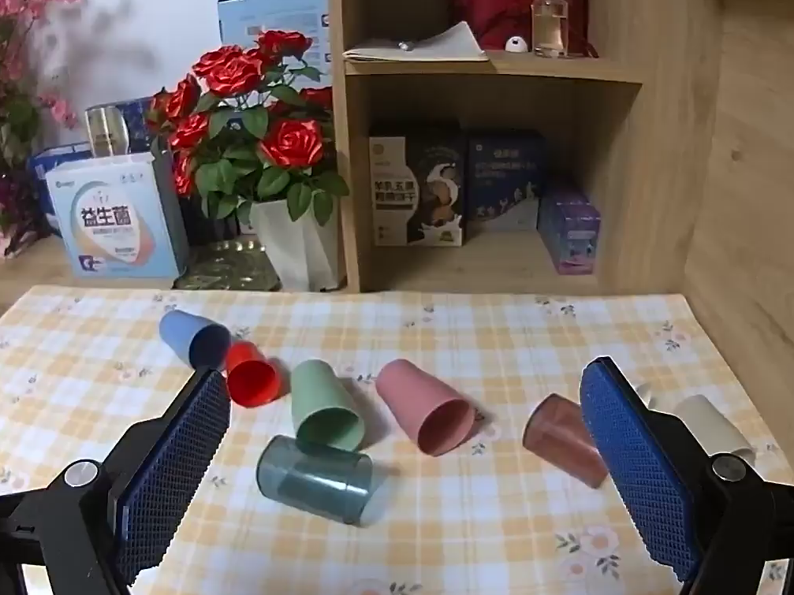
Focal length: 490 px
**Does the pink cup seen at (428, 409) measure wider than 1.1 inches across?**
Yes

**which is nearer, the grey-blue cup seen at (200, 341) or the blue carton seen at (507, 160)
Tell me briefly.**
The grey-blue cup, I think.

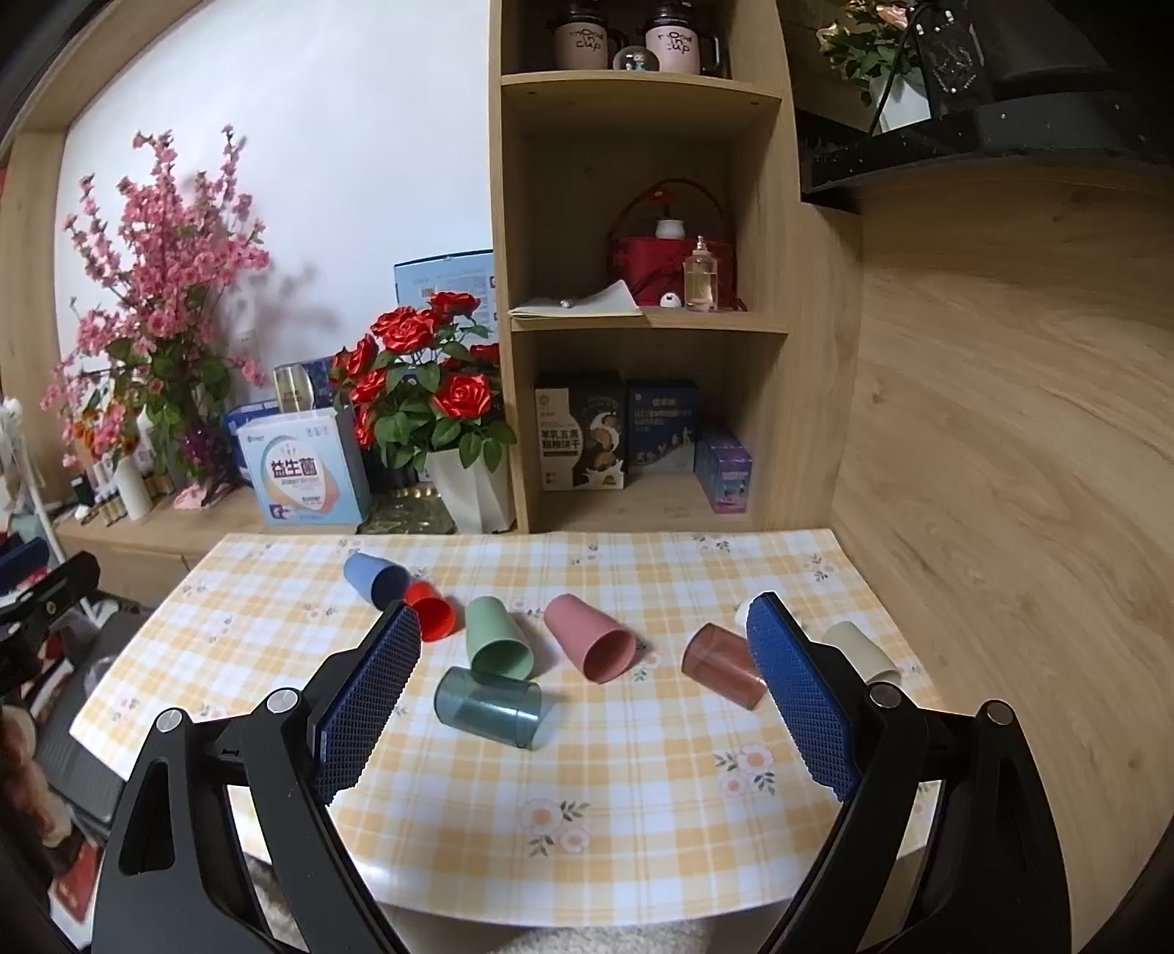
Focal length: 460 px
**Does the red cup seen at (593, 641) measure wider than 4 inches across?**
No

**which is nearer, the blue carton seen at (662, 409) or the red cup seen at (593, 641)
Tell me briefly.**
The red cup, I think.

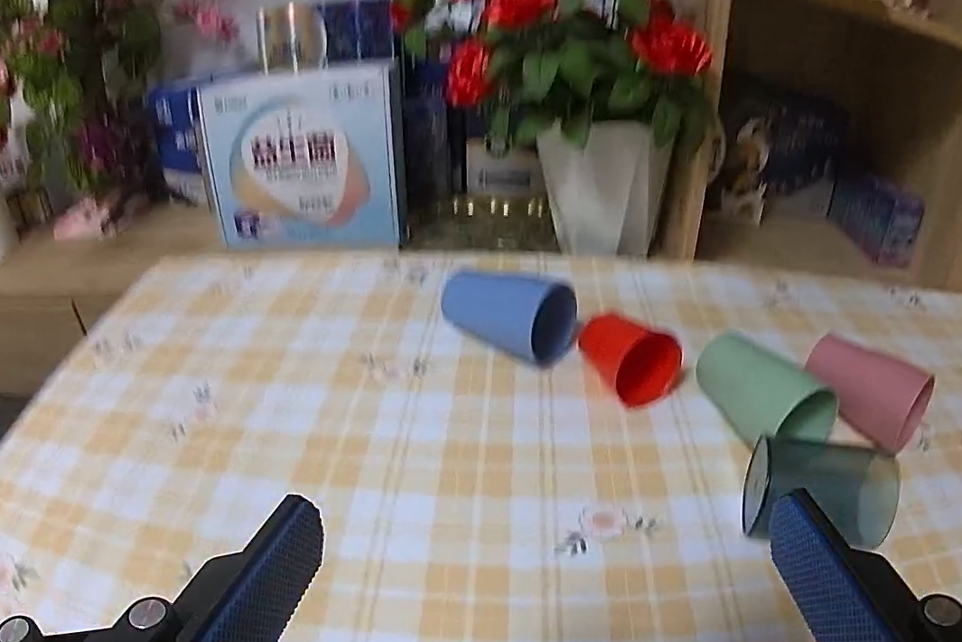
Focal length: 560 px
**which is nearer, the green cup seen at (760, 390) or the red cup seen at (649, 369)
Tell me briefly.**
The green cup, I think.

